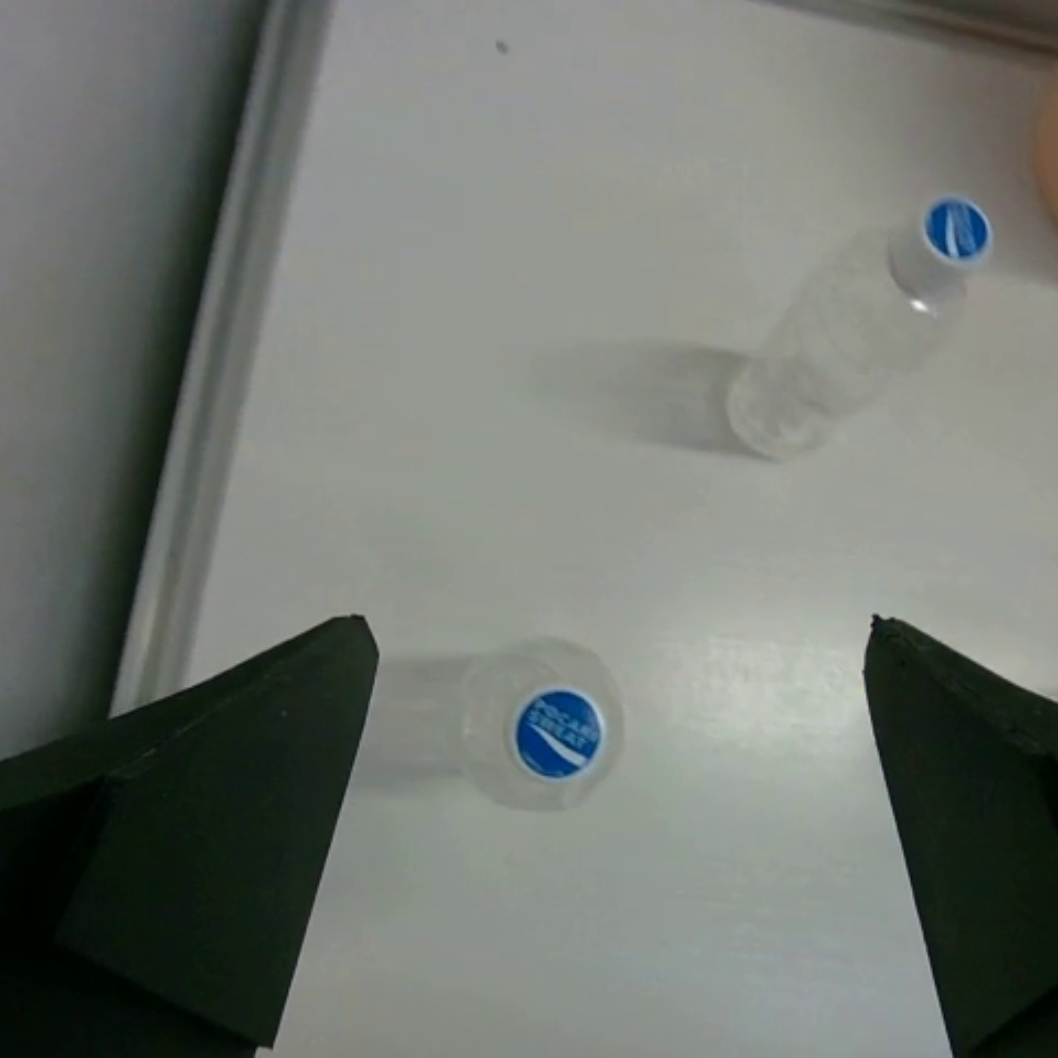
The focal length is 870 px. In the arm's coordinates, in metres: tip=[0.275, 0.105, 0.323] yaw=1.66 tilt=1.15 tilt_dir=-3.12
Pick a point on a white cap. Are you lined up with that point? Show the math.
White cap: at (946, 241)
Spot straight below the gripper: (570, 694)
Gap right in the picture ≈ 0.134 m
Gap up in the picture ≈ 0.164 m
Picture right, in the arm's axes = (cos(yaw), sin(yaw)) = (cos(1.66), sin(1.66)) = (-0.089, 0.996)
Picture up, in the arm's axes = (-sin(yaw), cos(yaw)) = (-0.996, -0.089)
Move = gap right × picture right + gap up × picture up = 0.134 × (-0.089, 0.996) + 0.164 × (-0.996, -0.089) = (-0.175, 0.119) m
Goal = tip + move = (0.275, 0.105) + (-0.175, 0.119) = (0.100, 0.224) m
Length of the move = √((-0.175)² + 0.119²) = 0.212 m
Lined up (within 0.02 m)? 0.212 ≥ 0.02, so no
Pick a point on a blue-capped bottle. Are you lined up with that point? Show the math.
Blue-capped bottle: at (873, 309)
Spot straight below the gripper: (570, 694)
Gap right in the picture ≈ 0.123 m
Gap up in the picture ≈ 0.158 m
Picture right, in the arm's axes = (cos(yaw), sin(yaw)) = (cos(1.66), sin(1.66)) = (-0.089, 0.996)
Picture up, in the arm's axes = (-sin(yaw), cos(yaw)) = (-0.996, -0.089)
Move = gap right × picture right + gap up × picture up = 0.123 × (-0.089, 0.996) + 0.158 × (-0.996, -0.089) = (-0.168, 0.108) m
Goal = tip + move = (0.275, 0.105) + (-0.168, 0.108) = (0.107, 0.213) m
Length of the move = √((-0.168)² + 0.108²) = 0.200 m
Lined up (within 0.02 m)? 0.200 ≥ 0.02, so no
